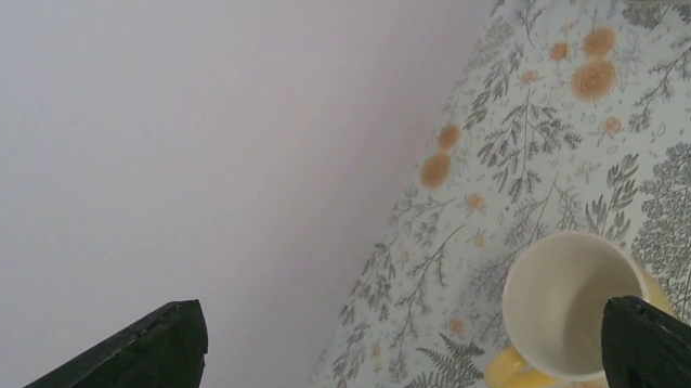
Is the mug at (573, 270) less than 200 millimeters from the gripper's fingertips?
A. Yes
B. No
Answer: B.
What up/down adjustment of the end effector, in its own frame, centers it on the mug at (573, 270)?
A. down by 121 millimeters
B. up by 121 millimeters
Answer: A.
